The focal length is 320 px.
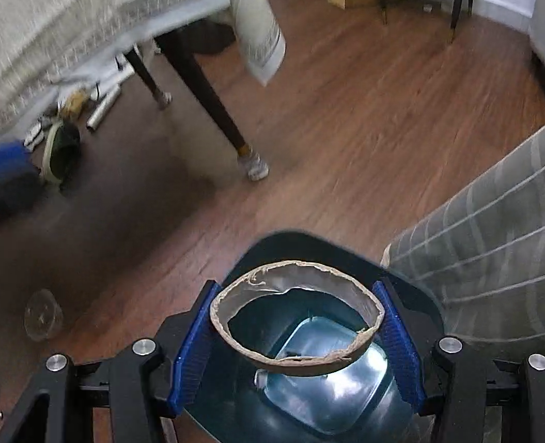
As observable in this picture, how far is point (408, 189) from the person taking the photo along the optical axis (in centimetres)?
66.2

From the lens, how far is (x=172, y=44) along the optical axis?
1.515 feet

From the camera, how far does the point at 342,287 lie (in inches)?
4.89

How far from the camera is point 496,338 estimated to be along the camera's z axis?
6.12 inches

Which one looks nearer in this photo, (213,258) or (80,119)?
(213,258)

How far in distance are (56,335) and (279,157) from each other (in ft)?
2.481

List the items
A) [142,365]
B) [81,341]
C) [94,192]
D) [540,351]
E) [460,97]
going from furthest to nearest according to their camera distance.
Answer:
[94,192] → [460,97] → [81,341] → [540,351] → [142,365]

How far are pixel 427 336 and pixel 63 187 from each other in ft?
3.833

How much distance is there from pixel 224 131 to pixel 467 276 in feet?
1.799

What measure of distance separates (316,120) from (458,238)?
2.181 feet

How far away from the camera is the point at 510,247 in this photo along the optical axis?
0.164 m

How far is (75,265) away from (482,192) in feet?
2.959

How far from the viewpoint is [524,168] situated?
0.149 m

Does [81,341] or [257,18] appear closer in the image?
[257,18]

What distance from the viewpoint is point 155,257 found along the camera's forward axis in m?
0.705

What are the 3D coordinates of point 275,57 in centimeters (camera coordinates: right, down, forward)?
(0.1, -25.2, 44.4)

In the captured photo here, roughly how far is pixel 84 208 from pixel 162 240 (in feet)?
1.140

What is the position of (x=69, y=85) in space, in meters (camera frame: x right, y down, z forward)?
(-0.247, -0.156, 0.297)

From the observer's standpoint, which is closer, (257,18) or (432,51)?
(257,18)

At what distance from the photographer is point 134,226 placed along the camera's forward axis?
0.770 m

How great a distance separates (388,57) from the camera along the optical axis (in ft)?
3.104

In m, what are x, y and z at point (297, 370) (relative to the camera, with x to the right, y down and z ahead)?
(0.008, 0.049, 0.096)

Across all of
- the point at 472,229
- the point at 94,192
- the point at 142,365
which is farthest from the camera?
the point at 94,192
